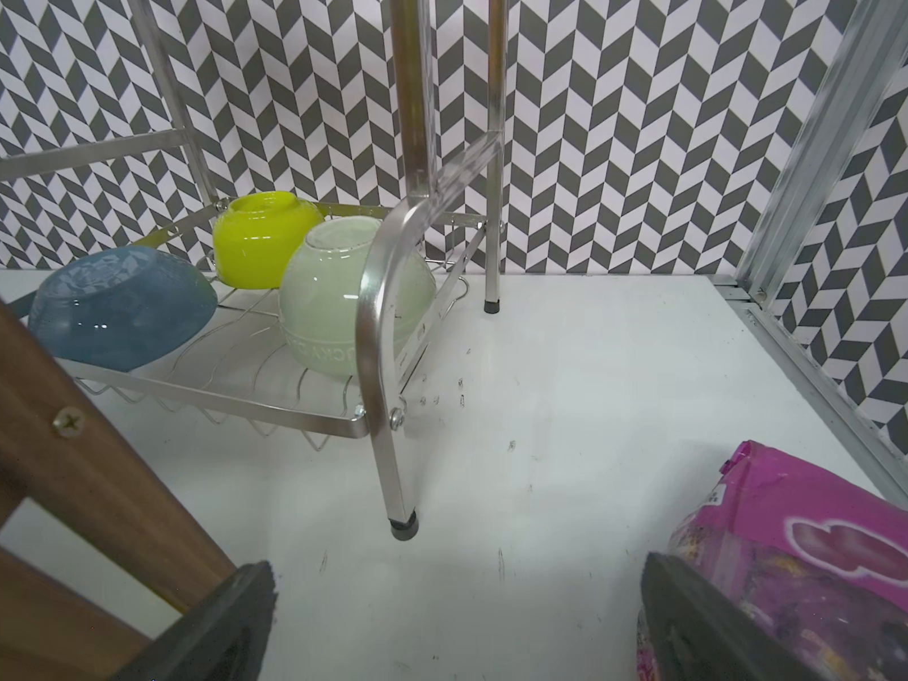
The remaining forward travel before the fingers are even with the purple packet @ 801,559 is 4 centimeters.
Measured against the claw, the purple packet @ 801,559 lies right.
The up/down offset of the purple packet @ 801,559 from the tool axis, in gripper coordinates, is 5 centimeters down.
